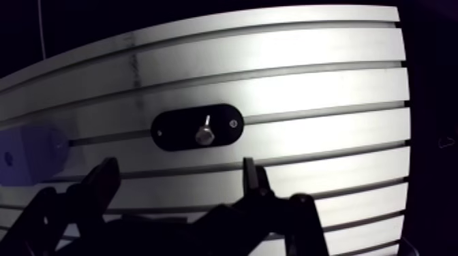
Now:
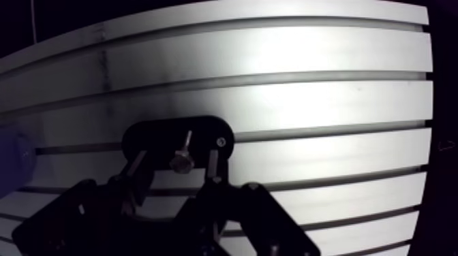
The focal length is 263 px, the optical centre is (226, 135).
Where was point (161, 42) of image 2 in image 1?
[181, 47]
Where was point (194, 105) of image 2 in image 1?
[210, 96]
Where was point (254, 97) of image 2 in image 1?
[258, 87]
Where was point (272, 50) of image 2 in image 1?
[271, 49]
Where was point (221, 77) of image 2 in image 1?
[231, 73]
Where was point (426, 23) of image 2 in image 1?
[398, 20]
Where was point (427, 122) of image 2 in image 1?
[406, 103]
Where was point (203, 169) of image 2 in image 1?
[219, 147]
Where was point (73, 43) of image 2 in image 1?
[106, 48]
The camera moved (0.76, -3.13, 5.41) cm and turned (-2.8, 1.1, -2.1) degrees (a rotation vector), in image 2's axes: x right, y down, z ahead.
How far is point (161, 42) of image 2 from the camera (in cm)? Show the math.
Match in image 1: (181, 47)
Lens distortion: too large to triangulate
Depth ≈ 21.6 cm
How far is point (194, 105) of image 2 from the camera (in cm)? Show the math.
Match in image 1: (210, 96)
Lens distortion: small
Without the rotation = (210, 96) rotated by (2.8, -1.1, 2.1) degrees = (206, 82)
Shift in y = 82 − 105 = -23 px
Pixels from centre = 82 − 135 = -53 px
Depth = (focal length × move down − pixels from centre × move ahead) / shift = (263 × (-3.13) − (-53) × 5.41) / (-23) = (-823.19 − (-286.73)) / (-23) = -536.46 / (-23) = 23.3 cm
